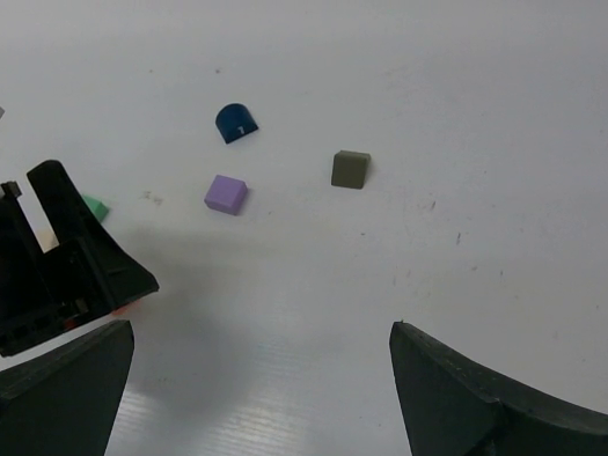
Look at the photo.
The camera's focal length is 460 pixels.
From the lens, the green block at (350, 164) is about 405 millimetres away.
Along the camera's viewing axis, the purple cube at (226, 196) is 412 millimetres out.
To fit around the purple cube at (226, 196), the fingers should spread 34 millimetres.
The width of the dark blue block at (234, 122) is 33 millimetres.
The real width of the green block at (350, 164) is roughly 29 millimetres.
